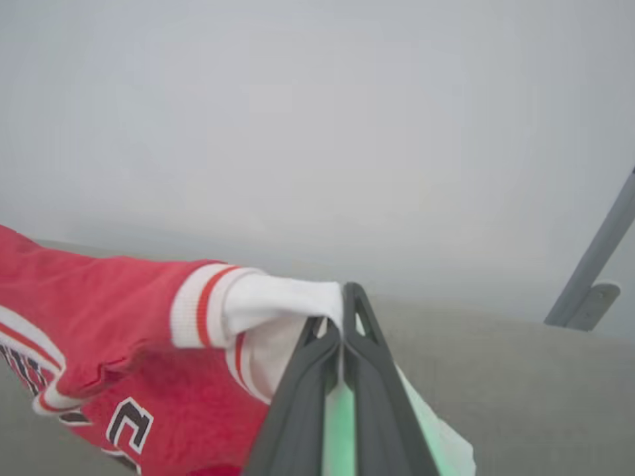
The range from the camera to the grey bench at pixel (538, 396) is 28.7 centimetres.
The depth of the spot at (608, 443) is 25.0 centimetres.
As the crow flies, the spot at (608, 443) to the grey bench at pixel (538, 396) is 6.0 centimetres.
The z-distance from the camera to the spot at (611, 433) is 25.5 centimetres.
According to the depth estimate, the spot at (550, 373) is 30.3 centimetres from the camera.
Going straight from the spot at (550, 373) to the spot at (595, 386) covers 4.0 centimetres.
